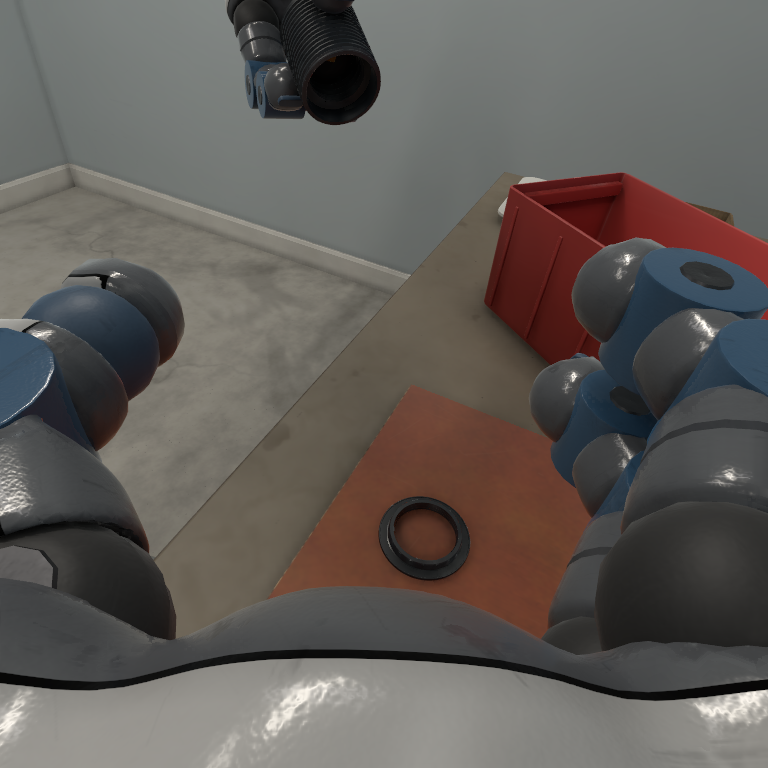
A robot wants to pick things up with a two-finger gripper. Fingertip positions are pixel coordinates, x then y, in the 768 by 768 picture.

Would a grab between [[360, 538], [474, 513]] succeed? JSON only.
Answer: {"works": true}

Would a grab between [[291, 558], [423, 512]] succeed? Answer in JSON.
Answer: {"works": false, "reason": "finger_hits_object"}

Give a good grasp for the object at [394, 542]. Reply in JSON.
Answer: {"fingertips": [[372, 519], [478, 554]]}

